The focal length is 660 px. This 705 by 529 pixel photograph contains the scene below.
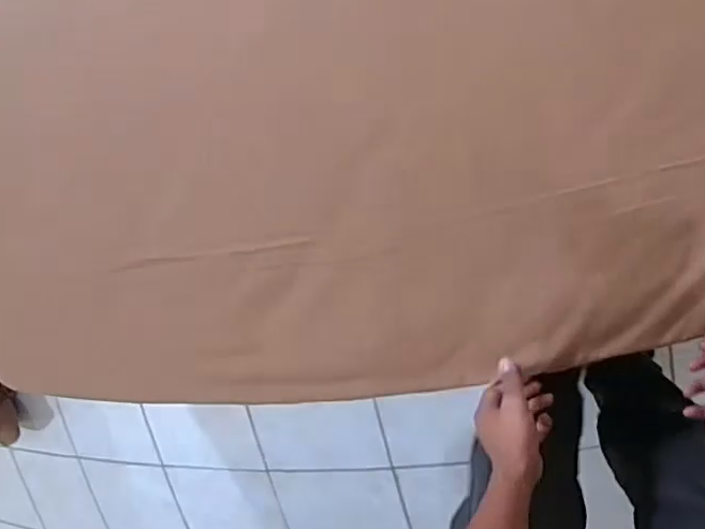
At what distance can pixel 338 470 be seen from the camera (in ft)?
4.701

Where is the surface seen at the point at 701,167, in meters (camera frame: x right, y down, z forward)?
(0.355, -0.092, 0.605)

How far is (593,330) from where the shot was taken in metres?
0.707

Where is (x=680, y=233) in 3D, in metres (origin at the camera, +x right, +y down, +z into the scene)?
(0.344, -0.024, 0.641)

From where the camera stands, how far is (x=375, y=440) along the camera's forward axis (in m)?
1.388

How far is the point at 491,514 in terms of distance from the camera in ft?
1.925

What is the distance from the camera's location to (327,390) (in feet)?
2.718

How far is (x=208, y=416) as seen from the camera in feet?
4.823

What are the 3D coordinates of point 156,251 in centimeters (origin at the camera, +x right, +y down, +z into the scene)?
(-25.5, -0.9, 83.2)

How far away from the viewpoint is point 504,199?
68.2 cm

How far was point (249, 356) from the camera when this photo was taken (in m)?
0.845

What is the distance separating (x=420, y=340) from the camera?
0.763 metres
